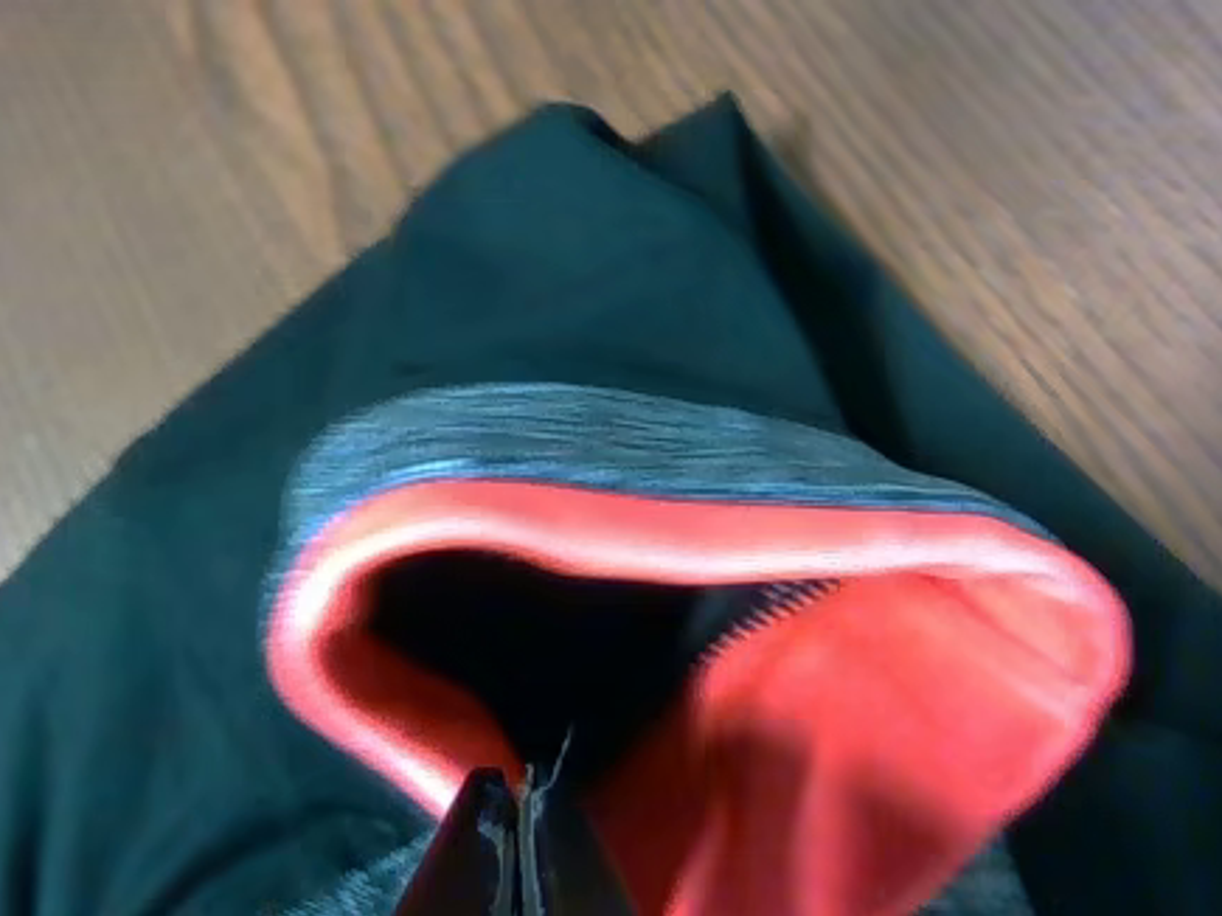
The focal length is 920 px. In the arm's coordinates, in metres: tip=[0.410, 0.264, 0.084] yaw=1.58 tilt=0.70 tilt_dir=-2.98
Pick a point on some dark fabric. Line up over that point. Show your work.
Dark fabric: at (602, 262)
Where the gripper would land: (575, 791)
Offset right in the picture ≈ 0.008 m
Offset up in the picture ≈ 0.088 m
Picture right, in the arm's axes = (cos(yaw), sin(yaw)) = (cos(1.58), sin(1.58)) = (-0.009, 1.000)
Picture up, in the arm's axes = (-sin(yaw), cos(yaw)) = (-1.000, -0.009)
Move = offset right × picture right + offset up × picture up = 0.008 × (-0.009, 1.000) + 0.088 × (-1.000, -0.009) = (-0.088, 0.007) m
Target = tip + move = (0.410, 0.264) + (-0.088, 0.007) = (0.322, 0.271) m
Distance to move = √((-0.088)² + 0.007²) = 0.088 m
Lined up already (within 0.02 m)? 0.088 ≥ 0.02, so no
